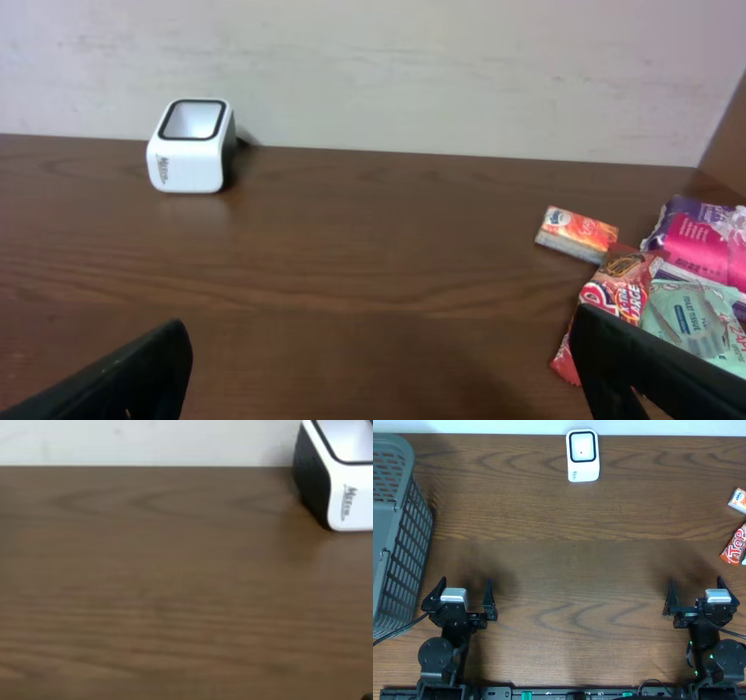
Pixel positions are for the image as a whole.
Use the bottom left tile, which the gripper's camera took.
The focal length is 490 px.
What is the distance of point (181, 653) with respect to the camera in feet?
1.123

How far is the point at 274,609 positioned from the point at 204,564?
0.075 meters

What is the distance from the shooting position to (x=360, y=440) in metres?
0.508

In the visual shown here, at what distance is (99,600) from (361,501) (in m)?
0.268

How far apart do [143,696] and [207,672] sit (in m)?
0.048

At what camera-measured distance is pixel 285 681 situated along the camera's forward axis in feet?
1.095

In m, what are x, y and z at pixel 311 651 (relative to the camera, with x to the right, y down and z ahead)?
(0.086, 0.064, 0.360)

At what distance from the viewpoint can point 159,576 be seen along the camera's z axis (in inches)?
16.20

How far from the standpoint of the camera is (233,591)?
40.7 centimetres

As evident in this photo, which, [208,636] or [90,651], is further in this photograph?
[208,636]

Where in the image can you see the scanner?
(357,491)

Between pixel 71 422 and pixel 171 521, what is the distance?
0.174m

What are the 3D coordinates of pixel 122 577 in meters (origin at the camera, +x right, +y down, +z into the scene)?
(-0.055, 0.015, 0.406)

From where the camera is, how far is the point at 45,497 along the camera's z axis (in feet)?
1.657

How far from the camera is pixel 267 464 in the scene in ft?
2.031

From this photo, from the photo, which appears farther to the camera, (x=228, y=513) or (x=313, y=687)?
(x=228, y=513)

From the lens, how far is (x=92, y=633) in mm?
348

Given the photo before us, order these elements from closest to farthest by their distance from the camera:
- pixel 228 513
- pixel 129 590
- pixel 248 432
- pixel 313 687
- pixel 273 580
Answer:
1. pixel 313 687
2. pixel 129 590
3. pixel 273 580
4. pixel 228 513
5. pixel 248 432
